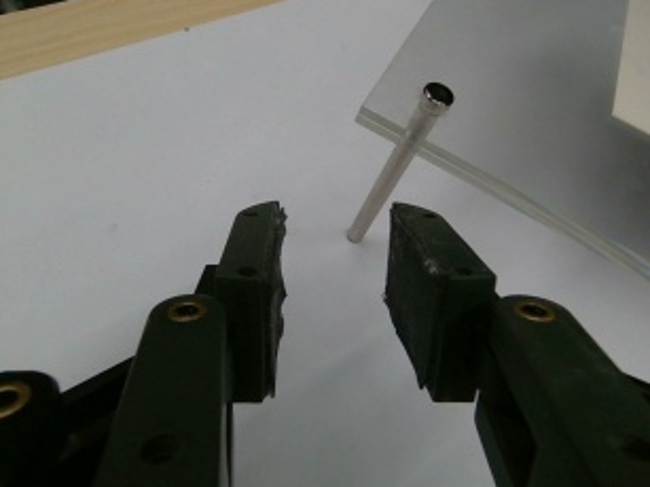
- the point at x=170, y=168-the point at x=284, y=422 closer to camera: the point at x=284, y=422
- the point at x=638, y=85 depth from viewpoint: 14 cm
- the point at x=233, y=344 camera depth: 8 cm
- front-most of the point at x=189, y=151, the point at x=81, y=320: the point at x=81, y=320
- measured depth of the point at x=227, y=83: 22 cm
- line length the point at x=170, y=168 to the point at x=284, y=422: 11 cm
